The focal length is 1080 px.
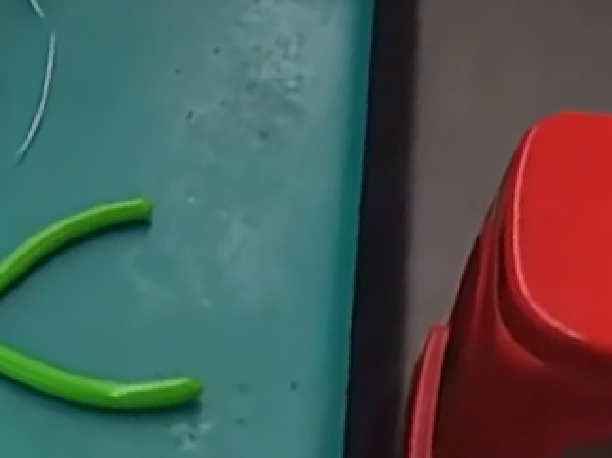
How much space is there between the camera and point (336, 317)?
43.8 centimetres

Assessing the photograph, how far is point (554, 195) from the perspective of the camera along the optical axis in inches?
36.34

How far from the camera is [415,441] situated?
107.6cm

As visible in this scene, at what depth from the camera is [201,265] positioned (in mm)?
440

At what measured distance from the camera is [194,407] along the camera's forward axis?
1.296ft

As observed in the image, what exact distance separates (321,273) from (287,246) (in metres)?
0.019

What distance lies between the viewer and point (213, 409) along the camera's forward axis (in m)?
0.396

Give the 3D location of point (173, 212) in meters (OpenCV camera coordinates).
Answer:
(-0.057, -0.007, 0.459)

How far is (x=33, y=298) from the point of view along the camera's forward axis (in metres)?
0.413

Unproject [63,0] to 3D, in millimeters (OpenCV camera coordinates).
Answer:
(-126, -118, 540)

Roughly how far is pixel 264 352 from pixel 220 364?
1.8cm

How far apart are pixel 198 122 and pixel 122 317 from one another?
0.409ft

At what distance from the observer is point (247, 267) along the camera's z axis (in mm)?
445

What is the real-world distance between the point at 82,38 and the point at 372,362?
43.36 inches

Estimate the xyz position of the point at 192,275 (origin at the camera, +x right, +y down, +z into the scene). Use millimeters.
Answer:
(-47, 19, 438)

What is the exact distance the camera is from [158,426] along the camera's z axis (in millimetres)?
391
